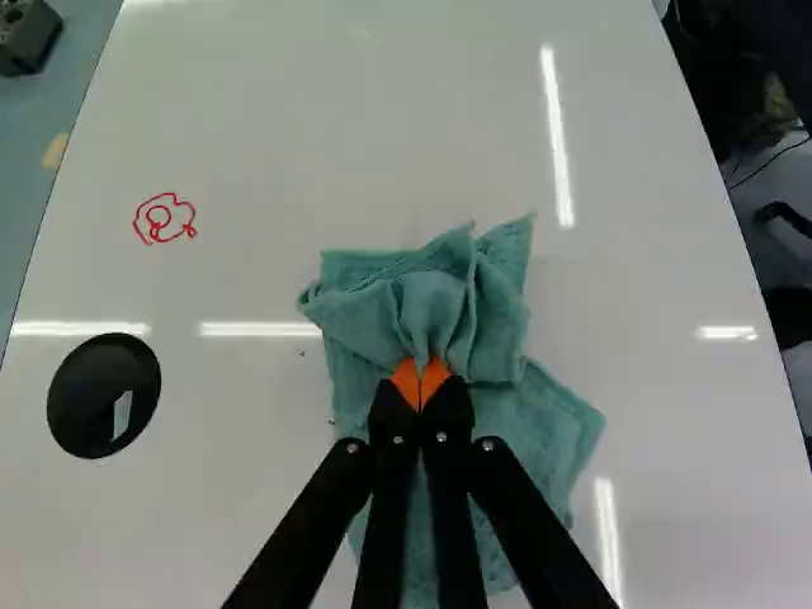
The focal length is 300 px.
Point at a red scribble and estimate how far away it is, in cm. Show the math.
Pixel: (166, 220)
Opposite edges: (132, 222), (196, 213)
Apparent span = sqrt((196 - 132)**2 + (222 - 213)**2) = 65 px
Real span ~ 5.6 cm
Depth = focal length * real span / apparent span = 300 * 5.6 / 65 = 25.8 cm
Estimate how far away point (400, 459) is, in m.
0.117
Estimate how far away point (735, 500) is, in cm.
19.4
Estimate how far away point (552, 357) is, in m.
0.219
